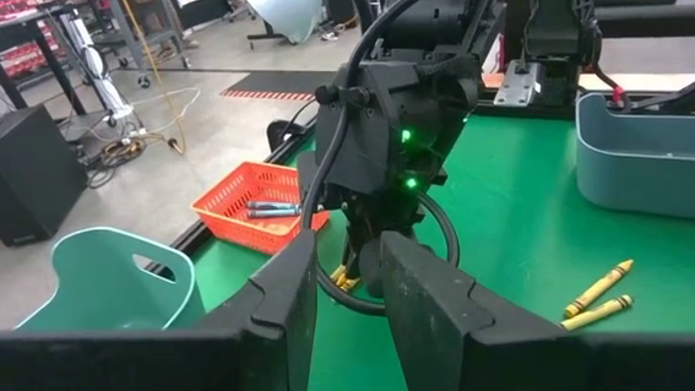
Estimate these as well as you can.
How distant is the yellow crayon at (602, 284) from the gripper fingertips (cm)?
Answer: 34.6 centimeters
Give me the side offset to the teal bin at (112, 296), measured from the fingertips. [cm]
Answer: Left: 21.3 centimeters
Along the approach direction, how far is the teal bin at (112, 296) past the fingertips (cm)?
Answer: 23.4 centimeters
Vertical offset of the teal bin at (112, 296) w.r.t. gripper axis, tool frame. [cm]
Answer: Down: 18.9 centimeters
